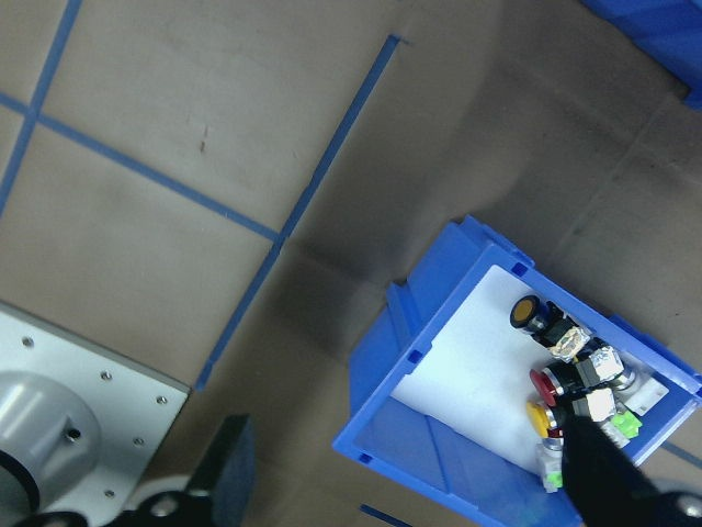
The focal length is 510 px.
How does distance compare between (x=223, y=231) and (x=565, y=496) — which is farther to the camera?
(x=565, y=496)

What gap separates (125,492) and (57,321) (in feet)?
0.684

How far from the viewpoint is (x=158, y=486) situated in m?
0.566

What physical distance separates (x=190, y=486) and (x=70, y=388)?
48.1 cm

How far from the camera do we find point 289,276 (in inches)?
19.37

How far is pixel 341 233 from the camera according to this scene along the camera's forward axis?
0.480 metres

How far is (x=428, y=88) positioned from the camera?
0.441 metres

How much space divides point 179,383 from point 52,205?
0.210 metres

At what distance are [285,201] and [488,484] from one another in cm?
32.4

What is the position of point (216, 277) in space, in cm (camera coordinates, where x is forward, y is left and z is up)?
(49.0, 13.4, -1.3)

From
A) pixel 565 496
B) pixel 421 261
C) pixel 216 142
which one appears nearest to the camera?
pixel 216 142

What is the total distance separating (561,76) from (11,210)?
507 millimetres

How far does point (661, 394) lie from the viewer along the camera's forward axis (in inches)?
18.15

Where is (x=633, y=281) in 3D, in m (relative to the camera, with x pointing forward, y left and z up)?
(0.504, -0.276, -0.017)

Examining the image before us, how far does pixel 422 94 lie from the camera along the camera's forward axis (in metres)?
0.443

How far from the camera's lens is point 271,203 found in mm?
469

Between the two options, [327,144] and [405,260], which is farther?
[405,260]

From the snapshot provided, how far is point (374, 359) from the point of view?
44.9cm

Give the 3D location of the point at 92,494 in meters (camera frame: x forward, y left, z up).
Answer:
(0.559, 0.290, -0.254)

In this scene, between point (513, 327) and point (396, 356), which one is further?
point (513, 327)

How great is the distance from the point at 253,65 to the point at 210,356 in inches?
11.15

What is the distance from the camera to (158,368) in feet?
1.705

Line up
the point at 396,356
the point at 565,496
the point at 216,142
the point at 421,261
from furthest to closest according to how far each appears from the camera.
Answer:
1. the point at 565,496
2. the point at 421,261
3. the point at 216,142
4. the point at 396,356
